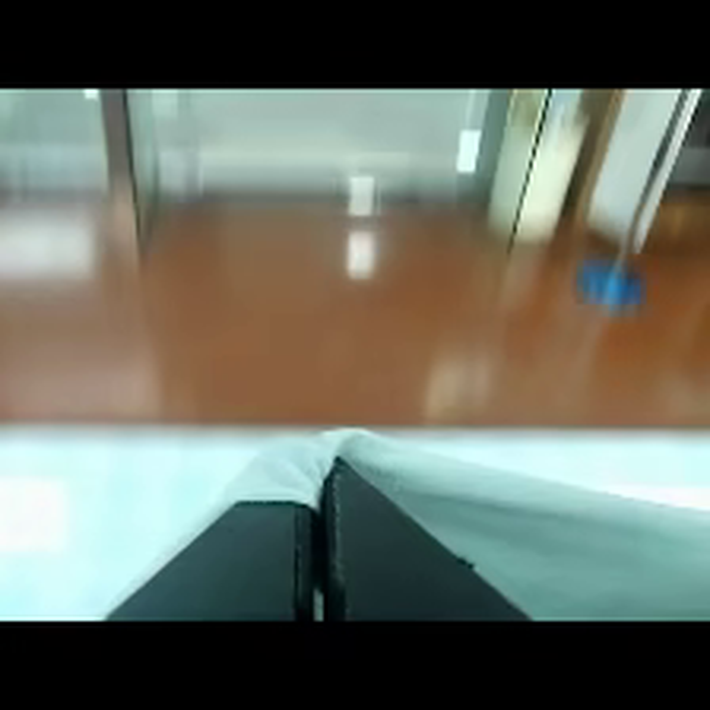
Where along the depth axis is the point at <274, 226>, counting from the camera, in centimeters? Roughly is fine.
132 cm.
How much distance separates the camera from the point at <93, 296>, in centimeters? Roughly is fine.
113 cm.
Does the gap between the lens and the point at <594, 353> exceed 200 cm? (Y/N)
N.
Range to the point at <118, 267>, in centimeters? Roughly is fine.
119 cm.
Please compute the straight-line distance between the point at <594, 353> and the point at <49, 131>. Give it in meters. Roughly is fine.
0.99 m.
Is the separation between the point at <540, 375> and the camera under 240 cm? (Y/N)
Y.
